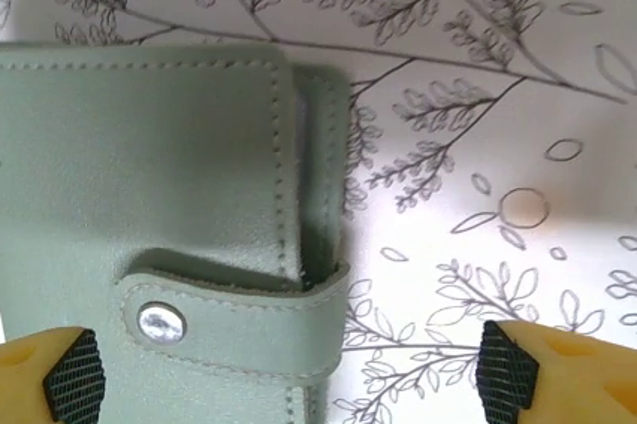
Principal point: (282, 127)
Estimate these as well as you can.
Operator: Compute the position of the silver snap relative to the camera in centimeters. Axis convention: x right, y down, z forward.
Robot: (-2.4, 3.8, 11.5)
